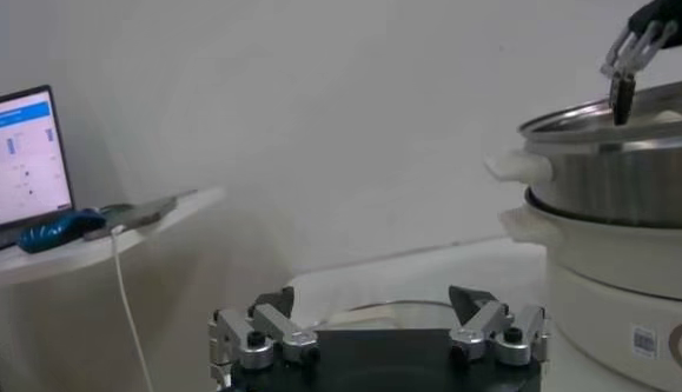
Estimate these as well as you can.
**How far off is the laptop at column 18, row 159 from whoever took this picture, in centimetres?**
Around 73.7 centimetres.

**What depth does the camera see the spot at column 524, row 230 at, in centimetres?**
It's about 35.4 centimetres away.

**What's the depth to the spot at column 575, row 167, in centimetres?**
The spot at column 575, row 167 sits about 29.8 centimetres away.

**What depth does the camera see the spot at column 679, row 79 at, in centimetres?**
60.3 centimetres from the camera.

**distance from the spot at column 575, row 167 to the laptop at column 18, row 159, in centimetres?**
It comes to 90.4 centimetres.

